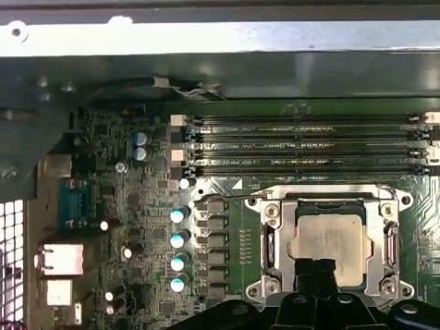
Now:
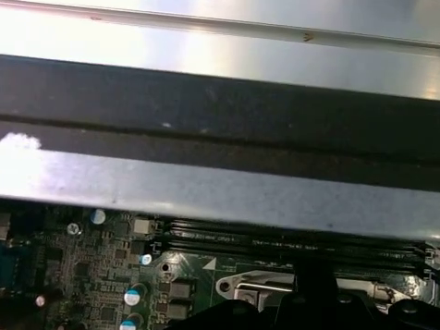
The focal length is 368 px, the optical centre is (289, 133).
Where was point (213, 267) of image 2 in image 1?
[240, 187]
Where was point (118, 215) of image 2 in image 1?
[156, 152]
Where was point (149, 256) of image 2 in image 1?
[186, 181]
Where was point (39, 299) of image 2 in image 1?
[103, 224]
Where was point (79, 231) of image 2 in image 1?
[125, 169]
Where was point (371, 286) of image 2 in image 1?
[375, 187]
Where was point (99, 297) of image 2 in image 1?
[150, 220]
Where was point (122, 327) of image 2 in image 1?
[173, 240]
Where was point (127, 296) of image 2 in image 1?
[173, 215]
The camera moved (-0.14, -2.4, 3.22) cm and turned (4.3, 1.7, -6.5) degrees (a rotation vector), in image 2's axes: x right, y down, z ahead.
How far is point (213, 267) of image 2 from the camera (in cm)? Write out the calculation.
Match in image 1: (240, 187)
Lens distortion: small
Without the rotation = (240, 187) rotated by (-4.3, -1.7, 6.5) degrees = (221, 209)
Shift in y = 209 - 267 = -58 px
Pixels from centre = 209 - 133 = 76 px
Depth = (focal length × move down - pixels from centre × move ahead) / shift = (368 × (-2.4) - 76 × 3.22) / (-58) = (-883.2 - 244.72) / (-58) = -1127.92 / (-58) = 19.4 cm
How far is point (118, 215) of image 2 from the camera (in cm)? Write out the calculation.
Match in image 1: (156, 152)
Lens distortion: small
Without the rotation = (156, 152) rotated by (-4.3, -1.7, 6.5) degrees = (140, 164)
Shift in y = 164 - 215 = -51 px
Pixels from centre = 164 - 133 = 31 px
Depth = (focal length × move down - pixels from centre × move ahead) / shift = (368 × (-2.4) - 31 × 3.22) / (-51) = (-883.2 - 99.82) / (-51) = -983.02 / (-51) = 19.3 cm
